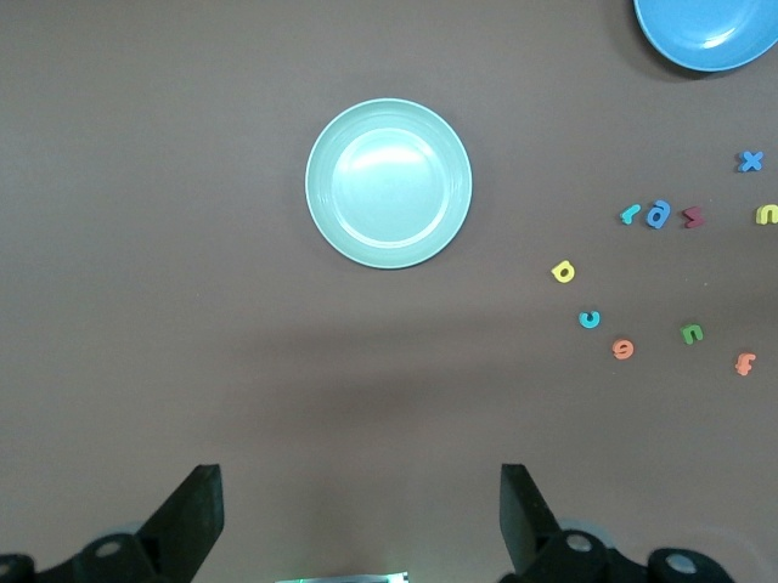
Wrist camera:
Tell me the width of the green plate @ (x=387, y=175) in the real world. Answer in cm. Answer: Roughly 19.5 centimetres.
